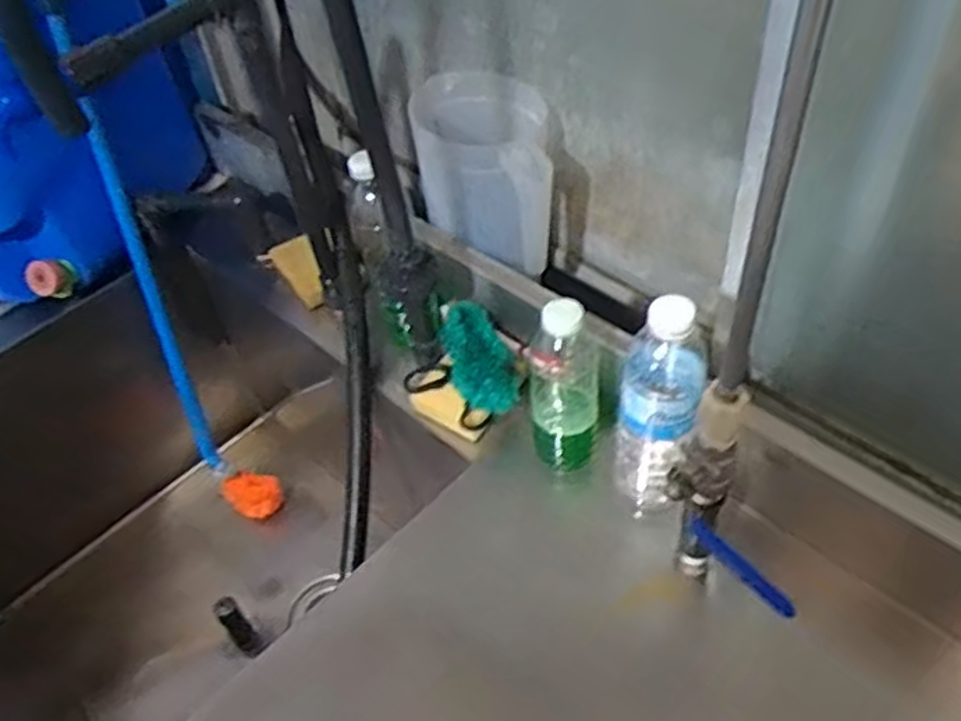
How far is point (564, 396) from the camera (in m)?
0.67
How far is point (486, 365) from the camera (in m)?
0.74
